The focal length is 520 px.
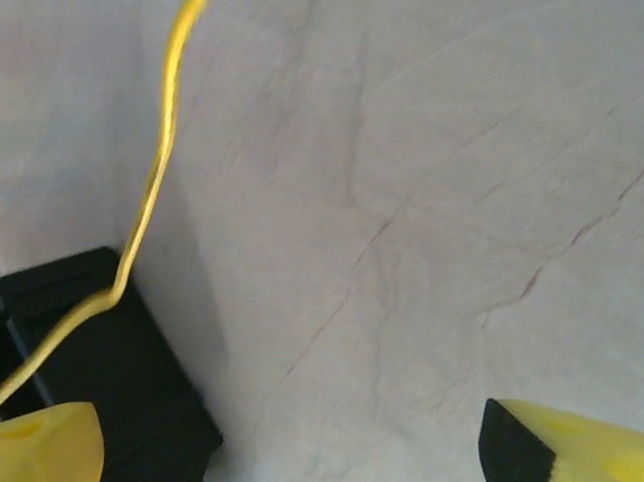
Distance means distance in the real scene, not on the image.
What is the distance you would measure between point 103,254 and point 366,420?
19.8 cm

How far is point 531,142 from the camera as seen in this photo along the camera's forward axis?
0.16m

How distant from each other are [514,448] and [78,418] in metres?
0.07

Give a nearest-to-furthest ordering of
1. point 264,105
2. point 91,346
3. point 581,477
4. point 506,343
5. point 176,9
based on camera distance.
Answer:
point 581,477, point 506,343, point 264,105, point 176,9, point 91,346

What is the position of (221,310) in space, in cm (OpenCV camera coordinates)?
(-5.4, 3.7, 27.5)

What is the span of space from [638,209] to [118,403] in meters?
0.25

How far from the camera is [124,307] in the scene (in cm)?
31.3

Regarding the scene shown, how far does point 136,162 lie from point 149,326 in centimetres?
10.3

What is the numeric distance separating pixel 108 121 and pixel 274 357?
0.17 metres

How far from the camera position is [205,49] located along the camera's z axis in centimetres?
23.1

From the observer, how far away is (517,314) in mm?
173

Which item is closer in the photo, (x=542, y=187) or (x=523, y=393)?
(x=542, y=187)

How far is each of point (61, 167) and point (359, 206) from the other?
0.25m

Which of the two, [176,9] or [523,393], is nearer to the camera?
[523,393]

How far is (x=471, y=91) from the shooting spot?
0.535ft

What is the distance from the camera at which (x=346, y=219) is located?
0.21 meters

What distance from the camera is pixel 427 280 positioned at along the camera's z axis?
0.19 meters

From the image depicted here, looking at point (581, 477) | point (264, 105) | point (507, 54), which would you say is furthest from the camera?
point (264, 105)

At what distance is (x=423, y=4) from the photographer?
0.17m

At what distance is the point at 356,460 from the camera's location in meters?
0.24

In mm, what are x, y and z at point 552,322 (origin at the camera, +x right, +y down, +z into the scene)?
(71, 25, 167)

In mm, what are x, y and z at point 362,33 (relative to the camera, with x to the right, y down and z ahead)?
(14, -73, 181)
